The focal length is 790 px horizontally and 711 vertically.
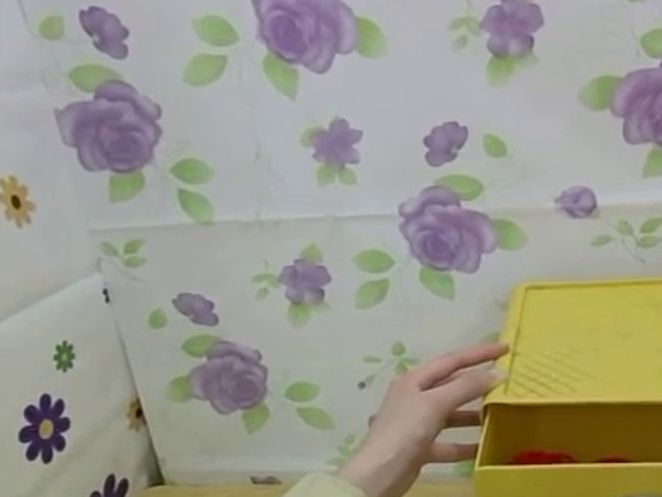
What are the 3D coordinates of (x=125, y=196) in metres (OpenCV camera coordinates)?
(-0.171, -0.046, 0.730)

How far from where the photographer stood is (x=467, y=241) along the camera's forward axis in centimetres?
69.3

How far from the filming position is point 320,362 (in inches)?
29.48

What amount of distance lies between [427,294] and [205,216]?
207 mm

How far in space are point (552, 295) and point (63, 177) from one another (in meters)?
0.413

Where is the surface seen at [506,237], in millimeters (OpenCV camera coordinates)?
(152, -12, 682)

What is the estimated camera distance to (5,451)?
0.627m

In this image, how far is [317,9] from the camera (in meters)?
0.665

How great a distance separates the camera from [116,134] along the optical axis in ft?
2.346

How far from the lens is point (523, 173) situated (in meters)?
0.664

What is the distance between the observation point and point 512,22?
629 mm

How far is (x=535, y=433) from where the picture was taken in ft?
1.795

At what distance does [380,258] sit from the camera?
71.3 cm

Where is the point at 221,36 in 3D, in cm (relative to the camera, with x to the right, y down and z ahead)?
(-8.1, -18.0, 68.0)
